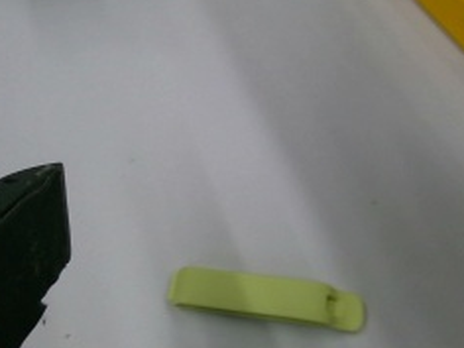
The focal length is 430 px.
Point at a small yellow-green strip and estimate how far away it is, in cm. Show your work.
Location: (268, 299)
Endpoints: (171, 281), (363, 311)
Apparent size = √((363 - 171)² + (311 - 281)²) = 194 px
Real size ≈ 6.8 cm
Depth = focal length · real size / apparent size = 430 · 6.8 / 194 = 15.1 cm
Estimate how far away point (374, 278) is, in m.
0.16
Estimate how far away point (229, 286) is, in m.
0.15
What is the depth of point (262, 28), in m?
0.23
